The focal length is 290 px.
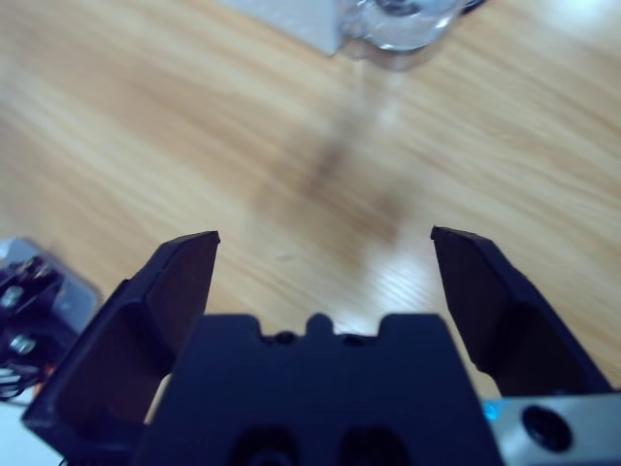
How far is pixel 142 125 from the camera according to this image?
247 millimetres

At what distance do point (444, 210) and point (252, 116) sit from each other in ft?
0.550

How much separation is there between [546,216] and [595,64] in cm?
11.3

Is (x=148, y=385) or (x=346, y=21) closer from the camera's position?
(x=148, y=385)

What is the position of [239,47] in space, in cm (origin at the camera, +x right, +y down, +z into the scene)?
(-6.4, -16.1, 23.0)

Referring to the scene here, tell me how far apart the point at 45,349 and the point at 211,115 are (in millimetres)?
254

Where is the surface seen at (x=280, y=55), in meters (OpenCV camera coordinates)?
(-0.030, -0.150, 0.226)

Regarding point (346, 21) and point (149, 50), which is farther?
point (149, 50)

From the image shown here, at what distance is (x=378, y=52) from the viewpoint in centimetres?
21.5

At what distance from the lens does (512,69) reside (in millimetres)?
203

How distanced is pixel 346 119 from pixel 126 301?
0.200 metres

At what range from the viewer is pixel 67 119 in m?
0.257

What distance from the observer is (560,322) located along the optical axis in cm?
6.6

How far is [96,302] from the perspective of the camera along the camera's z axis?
0.257 m

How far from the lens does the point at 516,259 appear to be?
0.695ft

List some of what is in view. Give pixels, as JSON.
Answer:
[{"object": "white coffee machine", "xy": [292, 19]}]

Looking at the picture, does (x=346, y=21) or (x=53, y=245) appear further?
(x=53, y=245)

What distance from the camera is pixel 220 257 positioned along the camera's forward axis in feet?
0.800
